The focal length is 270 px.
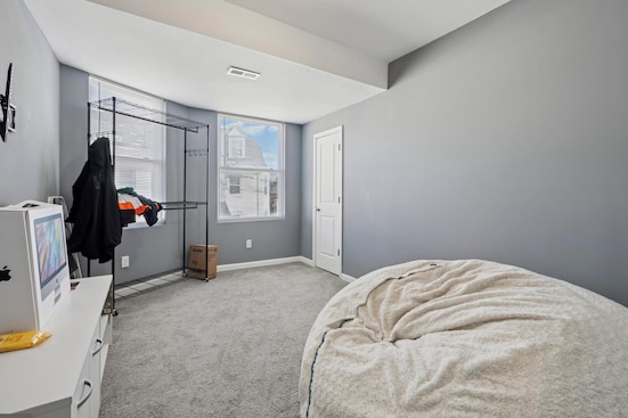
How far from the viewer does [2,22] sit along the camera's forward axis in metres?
1.43

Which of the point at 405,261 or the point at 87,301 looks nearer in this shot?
the point at 87,301

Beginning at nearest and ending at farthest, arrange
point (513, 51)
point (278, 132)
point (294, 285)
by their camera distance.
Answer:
point (513, 51)
point (294, 285)
point (278, 132)

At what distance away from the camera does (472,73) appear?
2274 millimetres

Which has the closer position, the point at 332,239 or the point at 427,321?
the point at 427,321

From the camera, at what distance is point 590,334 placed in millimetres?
1064

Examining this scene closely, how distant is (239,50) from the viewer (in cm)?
230

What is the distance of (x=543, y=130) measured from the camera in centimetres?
188

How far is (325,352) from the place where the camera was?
128 cm

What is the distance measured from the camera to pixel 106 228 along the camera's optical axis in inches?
94.8

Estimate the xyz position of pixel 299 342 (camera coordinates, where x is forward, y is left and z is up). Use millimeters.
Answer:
(2276, 116, -1074)

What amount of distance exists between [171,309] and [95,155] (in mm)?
1631

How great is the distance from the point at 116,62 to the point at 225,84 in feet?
3.27

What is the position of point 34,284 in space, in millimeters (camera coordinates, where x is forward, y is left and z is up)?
(1159, 1145, -305)

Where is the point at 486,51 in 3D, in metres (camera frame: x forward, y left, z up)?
(2.17, -1.42, 1.30)

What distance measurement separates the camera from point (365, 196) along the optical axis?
138 inches

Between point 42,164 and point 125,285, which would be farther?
point 125,285

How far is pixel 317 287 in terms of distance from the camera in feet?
11.7

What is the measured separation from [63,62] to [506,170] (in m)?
4.07

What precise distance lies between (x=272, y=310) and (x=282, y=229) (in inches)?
79.3

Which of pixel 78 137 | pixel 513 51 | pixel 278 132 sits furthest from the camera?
pixel 278 132

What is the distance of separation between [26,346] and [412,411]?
4.66ft

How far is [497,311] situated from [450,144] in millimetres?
1675
